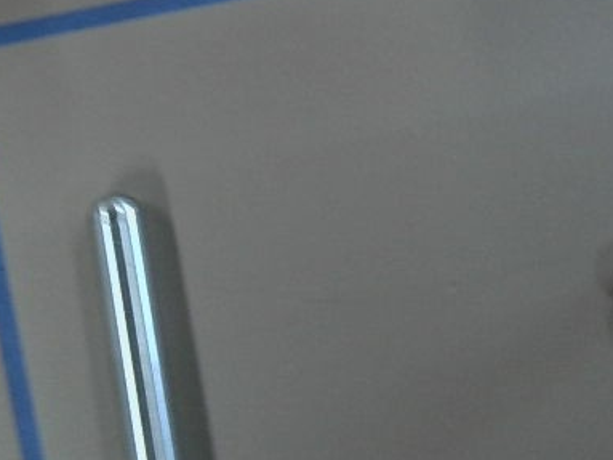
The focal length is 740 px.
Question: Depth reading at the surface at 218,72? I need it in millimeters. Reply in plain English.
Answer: From the lens, the surface at 218,72 is about 342mm away.

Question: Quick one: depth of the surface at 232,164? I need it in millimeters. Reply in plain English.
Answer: In camera coordinates, the surface at 232,164 has a depth of 346mm.

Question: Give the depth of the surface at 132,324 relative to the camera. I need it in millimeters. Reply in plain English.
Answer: Along the camera's viewing axis, the surface at 132,324 is 333mm out.

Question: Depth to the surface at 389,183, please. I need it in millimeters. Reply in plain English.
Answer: Judging by eye, the surface at 389,183 is 351mm from the camera.

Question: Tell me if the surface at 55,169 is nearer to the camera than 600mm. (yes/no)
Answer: yes

